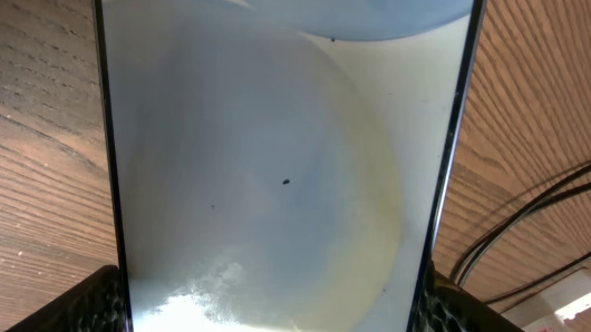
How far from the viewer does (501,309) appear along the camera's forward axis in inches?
17.72

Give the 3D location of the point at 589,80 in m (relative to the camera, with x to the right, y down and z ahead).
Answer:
(0.169, -0.049, 0.215)

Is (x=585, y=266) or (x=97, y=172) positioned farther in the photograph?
(x=585, y=266)

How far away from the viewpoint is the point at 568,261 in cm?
40.3

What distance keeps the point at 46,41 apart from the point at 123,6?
77 millimetres

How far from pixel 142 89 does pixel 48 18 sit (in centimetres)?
7.5

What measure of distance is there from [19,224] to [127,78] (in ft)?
0.487

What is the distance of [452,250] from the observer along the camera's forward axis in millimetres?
312

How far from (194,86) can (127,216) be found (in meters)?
0.036

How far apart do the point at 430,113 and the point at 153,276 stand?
7.6 centimetres

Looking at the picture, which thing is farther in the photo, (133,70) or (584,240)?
(584,240)

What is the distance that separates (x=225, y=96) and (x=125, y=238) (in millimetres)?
43

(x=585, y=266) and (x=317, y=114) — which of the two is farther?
(x=585, y=266)

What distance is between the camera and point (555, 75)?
0.204m

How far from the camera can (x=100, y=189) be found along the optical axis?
0.564 ft

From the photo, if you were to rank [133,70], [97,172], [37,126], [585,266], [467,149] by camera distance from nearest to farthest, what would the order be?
[133,70] → [37,126] → [97,172] → [467,149] → [585,266]

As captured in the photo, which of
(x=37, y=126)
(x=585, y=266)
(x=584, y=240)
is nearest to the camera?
(x=37, y=126)

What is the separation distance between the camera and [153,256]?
8.8cm

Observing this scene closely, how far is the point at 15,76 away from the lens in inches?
5.00

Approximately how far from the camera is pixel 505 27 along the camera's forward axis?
17.4cm

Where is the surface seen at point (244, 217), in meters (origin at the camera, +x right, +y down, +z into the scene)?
(-0.012, 0.012, 0.085)

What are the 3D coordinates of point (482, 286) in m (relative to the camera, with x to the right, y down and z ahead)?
(0.193, 0.125, 0.386)

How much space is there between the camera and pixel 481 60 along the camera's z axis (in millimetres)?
183
